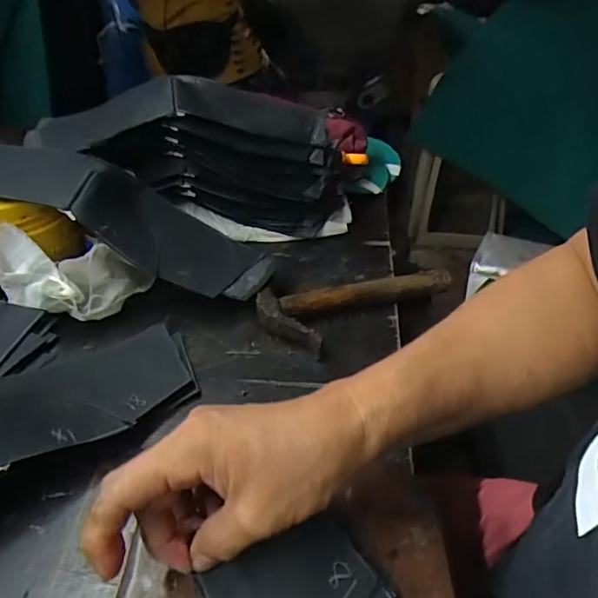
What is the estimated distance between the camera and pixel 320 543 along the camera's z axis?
0.931 feet

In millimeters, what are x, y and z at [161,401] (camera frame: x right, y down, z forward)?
(-103, 76, 396)

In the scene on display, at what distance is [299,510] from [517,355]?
0.14m

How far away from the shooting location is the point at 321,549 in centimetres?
28.1

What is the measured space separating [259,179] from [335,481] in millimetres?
377

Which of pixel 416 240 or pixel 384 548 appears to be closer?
pixel 384 548

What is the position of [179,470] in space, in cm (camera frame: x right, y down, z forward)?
(-5.5, 7.9, 24.3)

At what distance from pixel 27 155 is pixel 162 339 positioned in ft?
0.77

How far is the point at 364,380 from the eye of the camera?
282mm

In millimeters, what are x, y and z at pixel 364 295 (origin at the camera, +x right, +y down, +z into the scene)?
(60, -3, 484)

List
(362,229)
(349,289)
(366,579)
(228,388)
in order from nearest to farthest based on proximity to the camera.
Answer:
(366,579) < (228,388) < (349,289) < (362,229)

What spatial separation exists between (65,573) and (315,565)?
0.473 feet

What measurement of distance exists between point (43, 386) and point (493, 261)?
538 millimetres

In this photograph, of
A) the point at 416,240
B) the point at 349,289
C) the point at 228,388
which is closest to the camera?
the point at 228,388

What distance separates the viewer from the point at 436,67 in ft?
5.33

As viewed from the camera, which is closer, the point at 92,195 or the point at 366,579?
the point at 366,579

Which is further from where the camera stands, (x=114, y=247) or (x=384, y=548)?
(x=114, y=247)

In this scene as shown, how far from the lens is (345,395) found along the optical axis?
0.873ft

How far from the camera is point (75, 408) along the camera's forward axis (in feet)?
1.21

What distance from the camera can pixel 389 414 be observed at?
0.855 feet

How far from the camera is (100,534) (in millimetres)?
240

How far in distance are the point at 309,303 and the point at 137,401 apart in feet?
0.55

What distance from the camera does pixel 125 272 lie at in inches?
19.37
